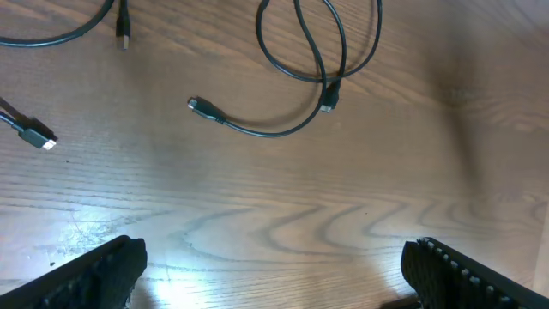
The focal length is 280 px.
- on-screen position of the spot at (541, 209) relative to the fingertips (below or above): above
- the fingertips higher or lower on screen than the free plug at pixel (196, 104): lower
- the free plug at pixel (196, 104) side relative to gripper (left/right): left
